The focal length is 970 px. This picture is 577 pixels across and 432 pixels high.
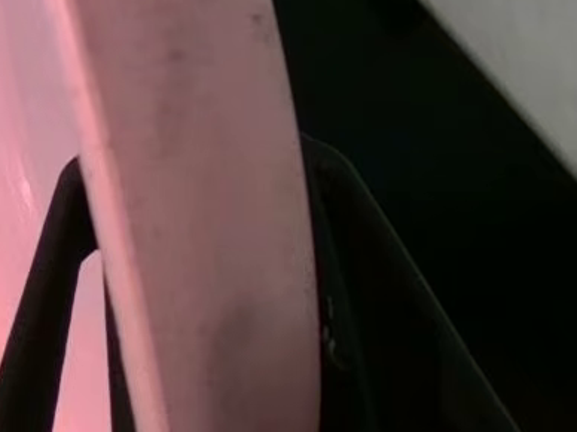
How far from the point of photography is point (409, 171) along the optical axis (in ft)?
1.116

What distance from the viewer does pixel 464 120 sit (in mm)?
339

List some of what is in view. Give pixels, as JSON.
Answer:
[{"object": "flat black panel", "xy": [510, 276]}, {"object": "pink plate", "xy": [8, 40]}]

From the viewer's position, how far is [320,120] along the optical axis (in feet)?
1.204

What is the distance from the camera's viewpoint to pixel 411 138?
34.6 cm
